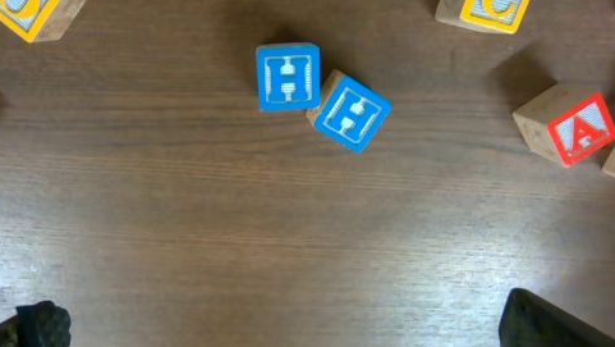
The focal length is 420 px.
Question: I want to know how far the spot at (478, 181) is from the camera.
[1] 26.9 cm
[2] 13.4 cm
Answer: 1

Question: Give the depth of the spot at (376, 215) relative to the camera.
[1] 80.8 cm
[2] 46.7 cm
[3] 27.0 cm
[4] 140.0 cm
Answer: 3

Question: If I'm looking through this camera, how far away is the spot at (0, 201)?
[1] 43.4 cm
[2] 23.8 cm
Answer: 2

Question: how far away is the spot at (444, 229) from the spot at (376, 215)
[1] 7.9 cm
[2] 4.7 cm
Answer: 2

Question: What's the as-the-crow-flies distance from the spot at (478, 181) to the spot at (388, 167)?
[1] 11.7 cm
[2] 6.0 cm
[3] 22.8 cm
[4] 44.7 cm
Answer: 2

Question: Please tell me the depth of the spot at (444, 229) as seen from the camera.
[1] 27.9 cm
[2] 13.8 cm
Answer: 1

